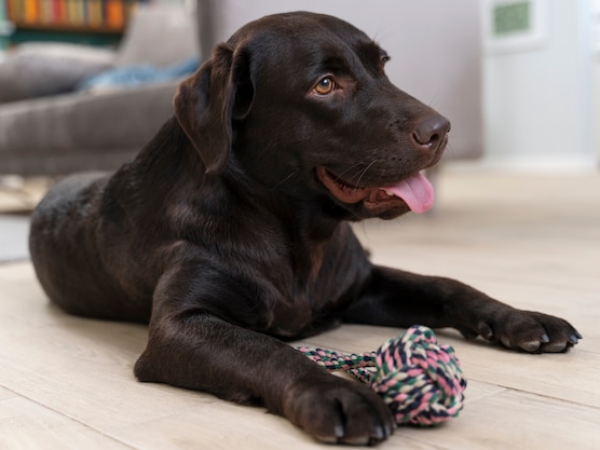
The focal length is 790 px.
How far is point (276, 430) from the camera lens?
108cm

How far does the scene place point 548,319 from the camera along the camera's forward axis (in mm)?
1445

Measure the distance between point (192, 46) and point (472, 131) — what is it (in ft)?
7.57

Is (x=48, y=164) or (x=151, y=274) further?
(x=48, y=164)

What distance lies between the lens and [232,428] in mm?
1096

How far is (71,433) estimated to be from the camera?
1.11 m

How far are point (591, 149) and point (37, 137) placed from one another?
4918 millimetres

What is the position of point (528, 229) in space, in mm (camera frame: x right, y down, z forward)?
(965, 18, 3343)

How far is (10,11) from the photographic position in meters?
8.29

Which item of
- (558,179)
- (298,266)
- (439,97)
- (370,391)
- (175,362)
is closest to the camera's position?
(370,391)

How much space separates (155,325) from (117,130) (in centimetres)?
240

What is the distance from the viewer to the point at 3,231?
13.0ft

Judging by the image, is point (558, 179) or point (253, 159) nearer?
point (253, 159)

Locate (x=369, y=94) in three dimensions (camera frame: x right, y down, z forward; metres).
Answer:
(0.12, -0.23, 1.40)

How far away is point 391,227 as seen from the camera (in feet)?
11.8

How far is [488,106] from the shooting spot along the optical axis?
765cm

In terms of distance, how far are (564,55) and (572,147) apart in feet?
2.65

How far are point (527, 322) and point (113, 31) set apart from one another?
8389mm

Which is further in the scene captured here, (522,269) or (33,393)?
(522,269)

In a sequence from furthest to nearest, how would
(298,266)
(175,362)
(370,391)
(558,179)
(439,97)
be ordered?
1. (558,179)
2. (439,97)
3. (298,266)
4. (175,362)
5. (370,391)

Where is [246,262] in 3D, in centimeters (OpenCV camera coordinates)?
(-10, 7, 147)

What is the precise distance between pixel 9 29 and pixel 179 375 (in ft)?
25.7

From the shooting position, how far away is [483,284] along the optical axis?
2157 millimetres
